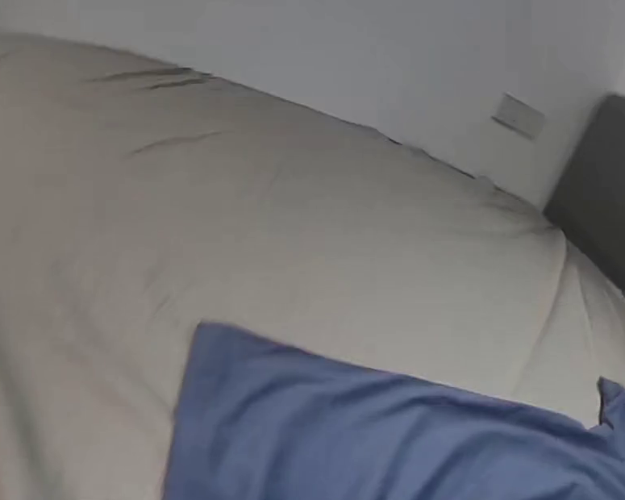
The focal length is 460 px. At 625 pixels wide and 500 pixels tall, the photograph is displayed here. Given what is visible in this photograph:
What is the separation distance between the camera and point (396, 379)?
0.419 m

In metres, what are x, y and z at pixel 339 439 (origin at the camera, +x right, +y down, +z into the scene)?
(0.023, 0.145, 0.332)

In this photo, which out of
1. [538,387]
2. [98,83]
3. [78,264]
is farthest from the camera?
[98,83]

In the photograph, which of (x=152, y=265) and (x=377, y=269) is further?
(x=377, y=269)

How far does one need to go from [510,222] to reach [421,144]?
391mm

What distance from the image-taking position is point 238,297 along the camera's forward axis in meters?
0.459

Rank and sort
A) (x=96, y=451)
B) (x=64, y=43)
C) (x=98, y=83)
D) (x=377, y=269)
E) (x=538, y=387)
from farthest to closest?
(x=64, y=43)
(x=98, y=83)
(x=377, y=269)
(x=538, y=387)
(x=96, y=451)

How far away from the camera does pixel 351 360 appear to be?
1.437 ft

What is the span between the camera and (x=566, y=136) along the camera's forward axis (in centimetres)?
144.2

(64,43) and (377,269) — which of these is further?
(64,43)

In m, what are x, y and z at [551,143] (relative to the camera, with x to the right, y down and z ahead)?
(0.830, -0.385, 1.457)

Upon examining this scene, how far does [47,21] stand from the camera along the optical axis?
1.197m

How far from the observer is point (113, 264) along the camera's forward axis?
1.413 ft

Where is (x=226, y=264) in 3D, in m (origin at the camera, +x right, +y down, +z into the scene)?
(-0.096, 0.016, 0.505)

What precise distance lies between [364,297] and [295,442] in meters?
0.263

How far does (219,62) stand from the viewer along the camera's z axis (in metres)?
1.314

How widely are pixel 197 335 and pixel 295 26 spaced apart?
3.802 feet

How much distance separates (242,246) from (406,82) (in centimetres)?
103.6

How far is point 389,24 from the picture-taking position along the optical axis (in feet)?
4.211

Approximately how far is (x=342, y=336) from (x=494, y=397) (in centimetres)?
17.4

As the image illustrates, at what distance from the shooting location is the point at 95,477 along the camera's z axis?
0.778ft

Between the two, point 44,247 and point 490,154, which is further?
point 490,154

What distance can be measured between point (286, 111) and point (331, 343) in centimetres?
105.2
